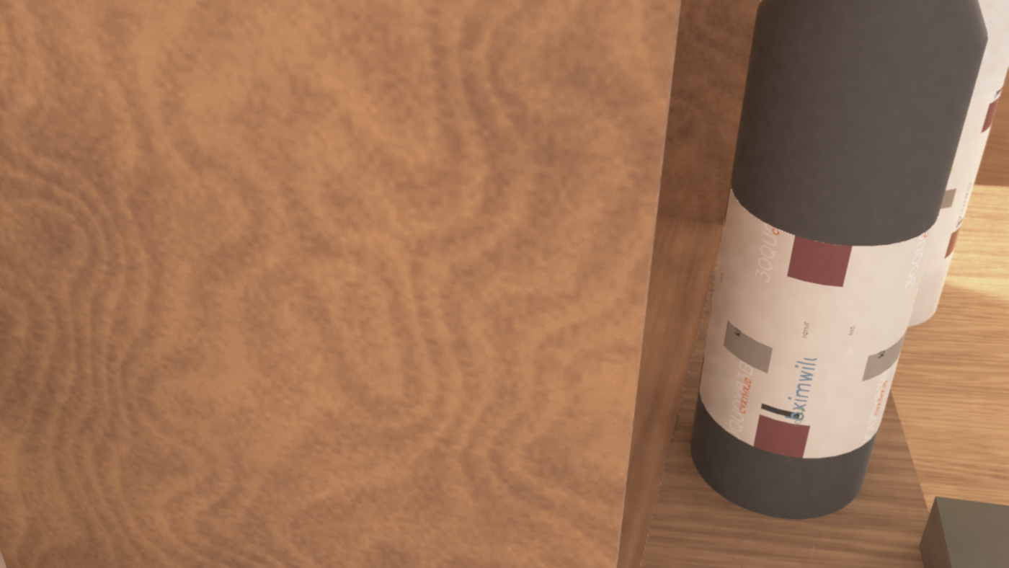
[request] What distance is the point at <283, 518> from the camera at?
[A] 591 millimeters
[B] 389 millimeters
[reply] B
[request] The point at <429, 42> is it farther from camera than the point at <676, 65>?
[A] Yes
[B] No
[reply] B
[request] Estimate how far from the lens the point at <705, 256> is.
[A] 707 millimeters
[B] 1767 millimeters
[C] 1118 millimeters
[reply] A
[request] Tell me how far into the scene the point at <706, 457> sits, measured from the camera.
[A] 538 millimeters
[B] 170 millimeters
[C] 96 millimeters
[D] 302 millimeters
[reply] A
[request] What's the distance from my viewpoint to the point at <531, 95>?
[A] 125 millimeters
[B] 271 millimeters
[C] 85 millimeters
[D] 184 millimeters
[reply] B
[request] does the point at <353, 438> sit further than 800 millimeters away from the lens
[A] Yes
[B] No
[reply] B
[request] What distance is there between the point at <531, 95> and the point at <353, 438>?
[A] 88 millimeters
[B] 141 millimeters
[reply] B
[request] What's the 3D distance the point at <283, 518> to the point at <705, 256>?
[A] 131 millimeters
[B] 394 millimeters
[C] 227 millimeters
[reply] B
